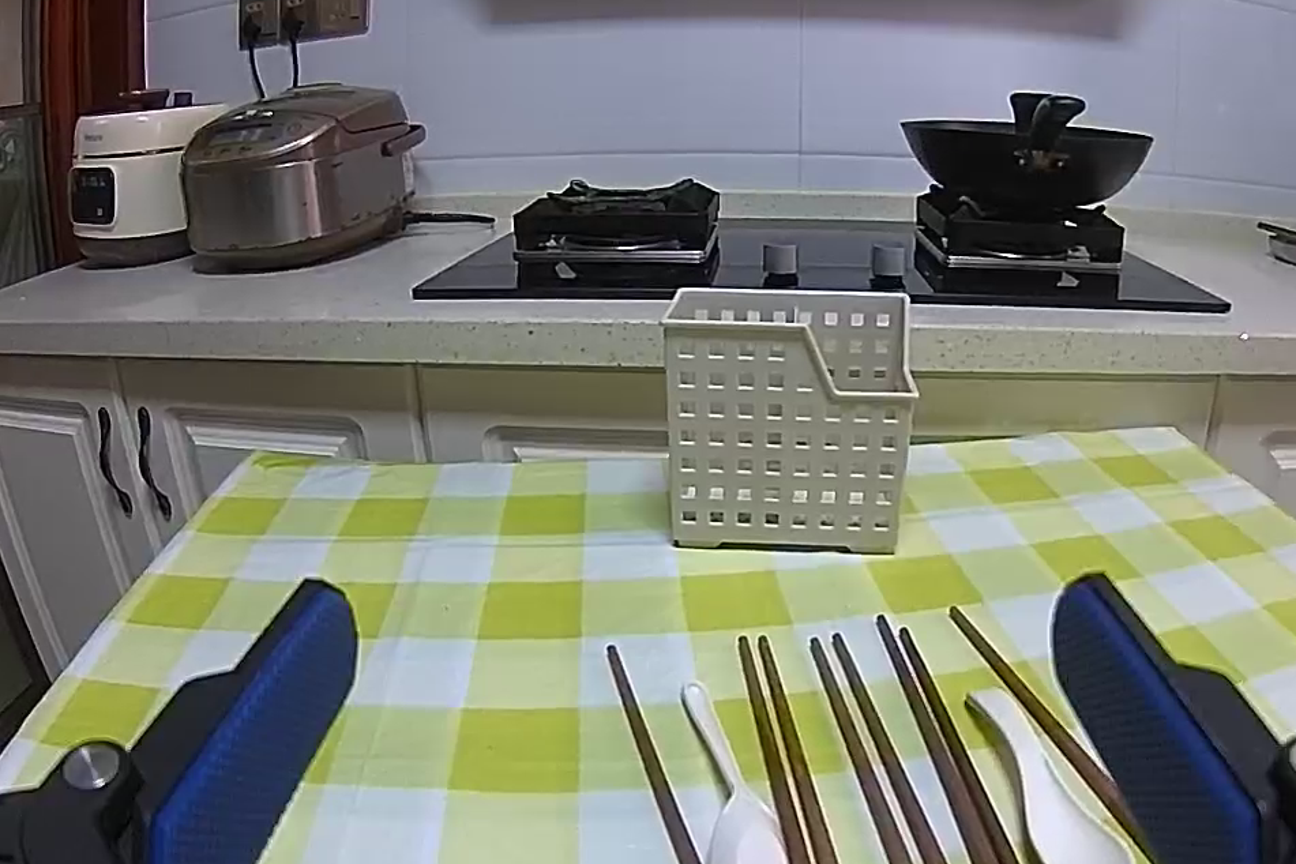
**Question:** Edge to edge, how wide is the cream plastic lattice utensil basket?
A: 73 mm B: 142 mm C: 277 mm
**Answer:** B: 142 mm

**Question:** Measure the straight-line distance from the wok located at (1037, 164) to the cream plastic lattice utensil basket located at (788, 391).
A: 1909 mm B: 964 mm C: 487 mm D: 3780 mm
**Answer:** C: 487 mm

